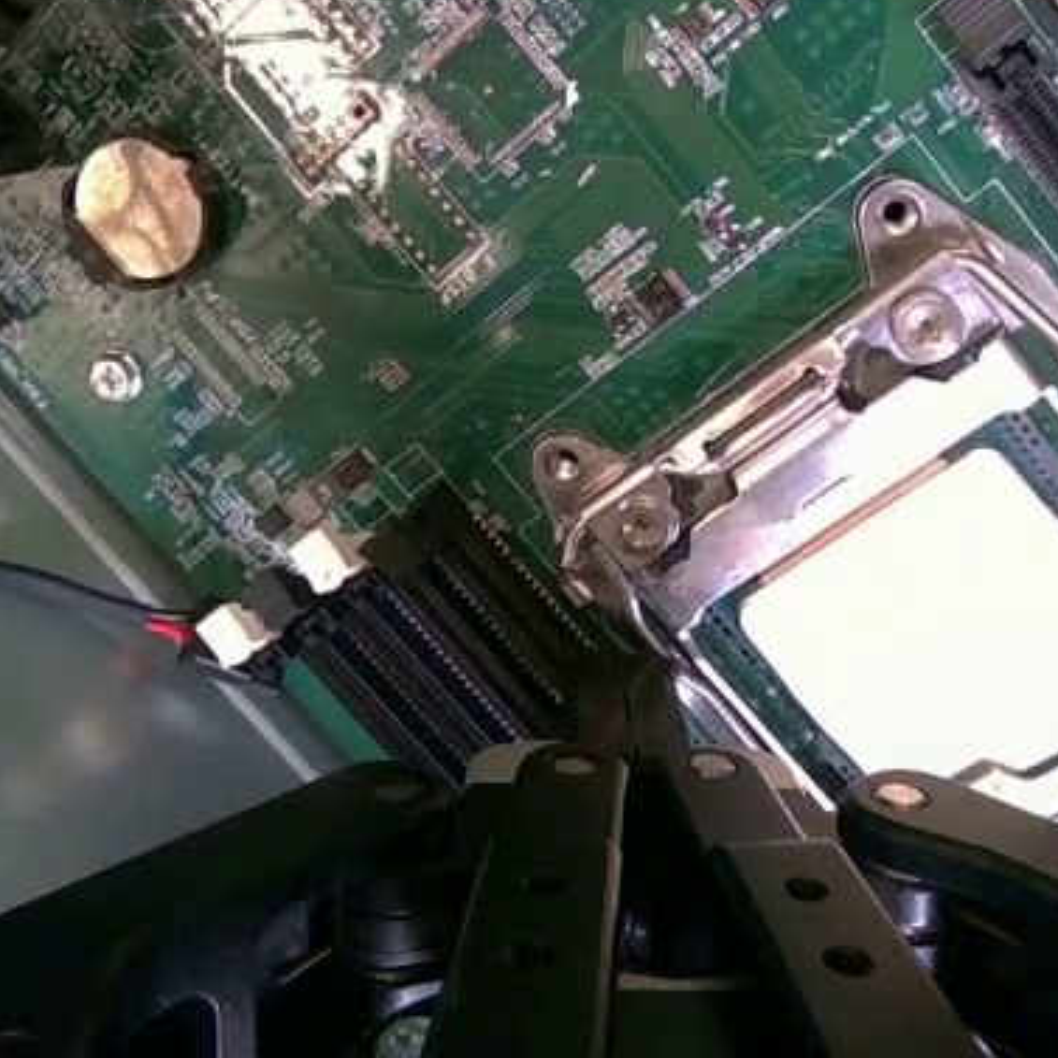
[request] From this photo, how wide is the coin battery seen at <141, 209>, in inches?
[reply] 0.8 in.
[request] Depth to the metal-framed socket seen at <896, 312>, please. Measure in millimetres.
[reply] 137 mm.
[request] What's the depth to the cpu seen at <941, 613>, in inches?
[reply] 5.8 in.
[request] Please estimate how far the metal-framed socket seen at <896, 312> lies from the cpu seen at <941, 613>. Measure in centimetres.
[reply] 4.1 cm.
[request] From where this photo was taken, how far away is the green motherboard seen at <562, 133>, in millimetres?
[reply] 146 mm.
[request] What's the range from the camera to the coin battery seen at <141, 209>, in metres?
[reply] 0.156 m.
